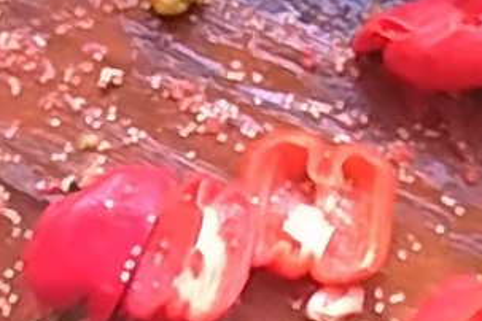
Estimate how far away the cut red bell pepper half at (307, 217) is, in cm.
57.2
